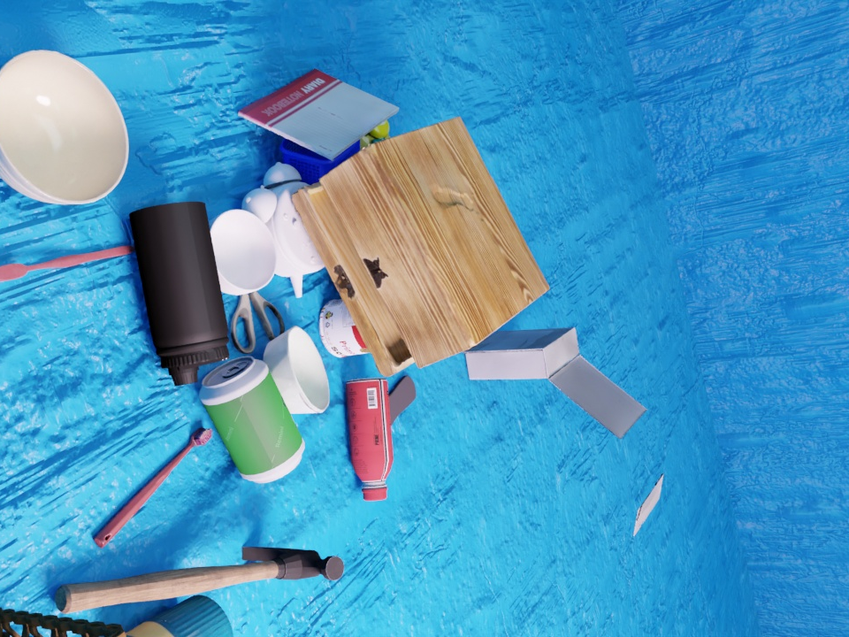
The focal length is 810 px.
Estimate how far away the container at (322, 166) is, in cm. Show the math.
Edges: (279, 149), (359, 150)
True size parallel to the image plane ≈ 11.5 cm
Size in the image = √((359 − 279)² + (150 − 149)²) = 80 px
Depth = focal length × true size ÷ size in the image = 810 × 11.5 ÷ 80 = 116.4 cm
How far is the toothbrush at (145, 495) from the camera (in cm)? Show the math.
Edges: (210, 428), (95, 544)
True size parallel to the image plane ≈ 18.1 cm
Size in the image = √((210 − 95)² + (544 − 428)²) = 163 px
Depth = focal length × true size ÷ size in the image = 810 × 18.1 ÷ 163 = 89.9 cm
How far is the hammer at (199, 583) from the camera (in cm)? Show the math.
Edges: (55, 592), (340, 558)
True size parallel to the image plane ≈ 31.3 cm
Size in the image = √((340 − 55)² + (592 − 558)²) = 287 px
Depth = focal length × true size ÷ size in the image = 810 × 31.3 ÷ 287 = 88.3 cm
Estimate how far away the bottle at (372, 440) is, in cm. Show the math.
Edges: (365, 379), (374, 501)
True size parallel to the image plane ≈ 17.9 cm
Size in the image = √((374 − 365)² + (501 − 379)²) = 122 px
Depth = focal length × true size ÷ size in the image = 810 × 17.9 ÷ 122 = 118.8 cm
